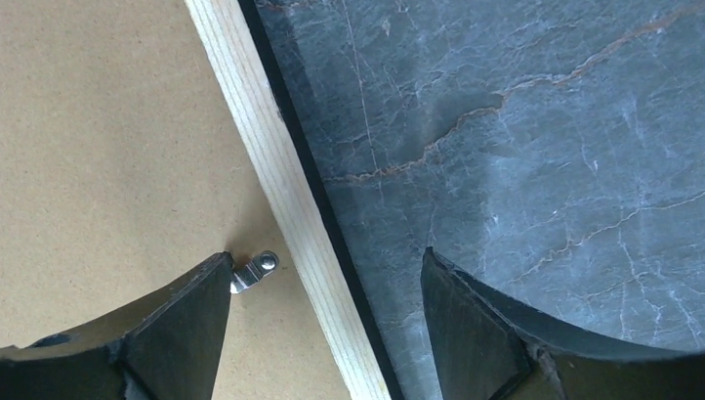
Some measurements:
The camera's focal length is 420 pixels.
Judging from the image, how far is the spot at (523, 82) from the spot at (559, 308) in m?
0.084 metres
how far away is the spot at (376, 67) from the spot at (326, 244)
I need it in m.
0.060 metres
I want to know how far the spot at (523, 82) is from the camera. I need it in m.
0.139 metres
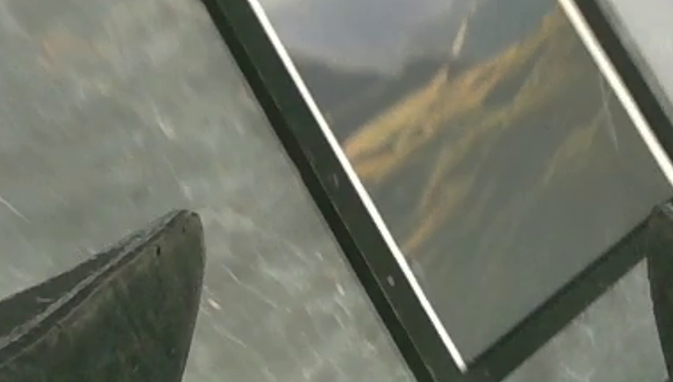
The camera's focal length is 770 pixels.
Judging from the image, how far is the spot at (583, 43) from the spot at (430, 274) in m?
0.280 metres
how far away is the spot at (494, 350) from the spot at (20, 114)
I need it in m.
0.327 metres
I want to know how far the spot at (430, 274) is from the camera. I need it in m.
0.519 metres
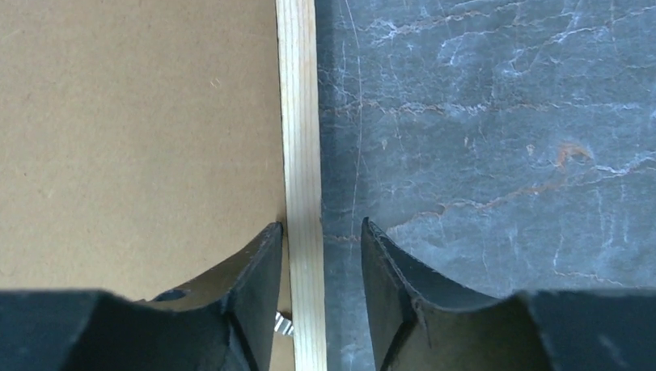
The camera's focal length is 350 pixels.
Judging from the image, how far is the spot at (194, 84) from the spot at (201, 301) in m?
0.113 metres
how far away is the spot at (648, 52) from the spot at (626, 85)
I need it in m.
0.017 metres
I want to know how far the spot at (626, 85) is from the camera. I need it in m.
0.168 metres
